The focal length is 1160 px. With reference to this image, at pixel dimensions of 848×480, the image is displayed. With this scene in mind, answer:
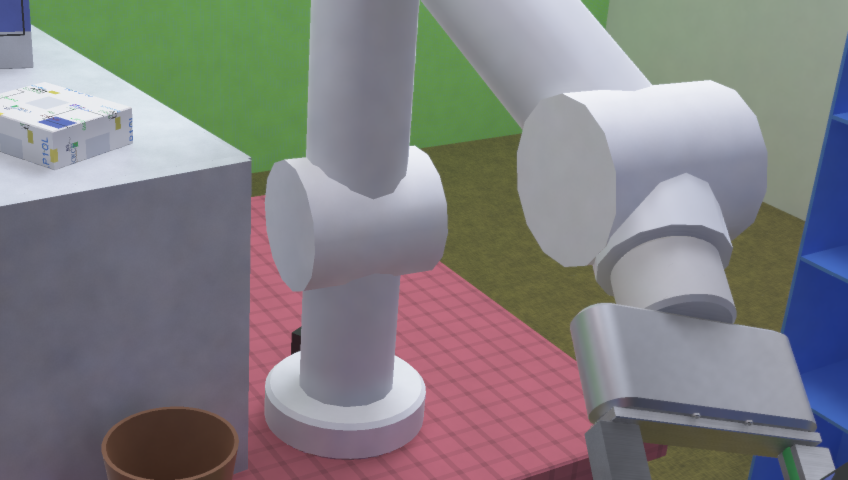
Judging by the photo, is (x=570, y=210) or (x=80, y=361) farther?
(x=80, y=361)

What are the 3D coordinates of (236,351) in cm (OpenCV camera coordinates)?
(-14.1, 8.4, 87.0)

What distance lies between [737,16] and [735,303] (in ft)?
3.791

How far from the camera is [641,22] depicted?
4.207 m

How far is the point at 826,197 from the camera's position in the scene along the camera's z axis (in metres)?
2.068

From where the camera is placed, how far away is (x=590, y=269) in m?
3.273

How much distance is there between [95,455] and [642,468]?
42.7cm

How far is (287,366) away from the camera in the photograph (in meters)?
1.003

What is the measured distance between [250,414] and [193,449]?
0.534ft

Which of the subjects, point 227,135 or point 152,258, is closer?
point 152,258

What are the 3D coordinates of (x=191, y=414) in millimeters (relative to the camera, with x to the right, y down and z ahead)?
(-165, 124, 825)

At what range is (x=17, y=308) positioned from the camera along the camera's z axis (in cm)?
74.4

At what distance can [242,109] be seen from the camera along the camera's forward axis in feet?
12.006

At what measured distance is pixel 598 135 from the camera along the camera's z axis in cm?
65.3

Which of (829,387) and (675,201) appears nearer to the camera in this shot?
(675,201)

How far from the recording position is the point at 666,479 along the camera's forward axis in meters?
2.365

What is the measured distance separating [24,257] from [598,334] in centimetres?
36.9
